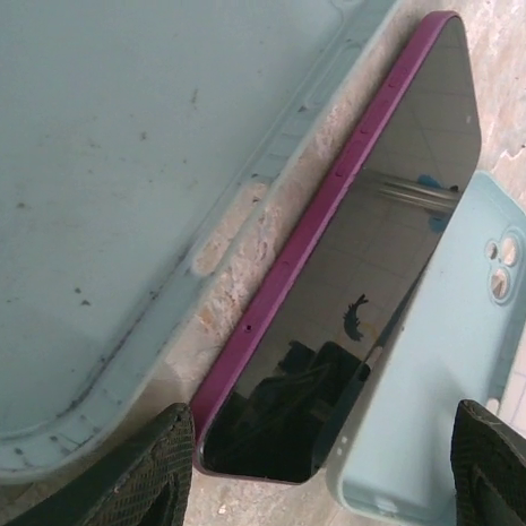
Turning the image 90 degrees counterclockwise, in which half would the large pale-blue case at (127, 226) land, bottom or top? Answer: bottom
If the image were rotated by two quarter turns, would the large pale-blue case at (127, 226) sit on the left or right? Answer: right
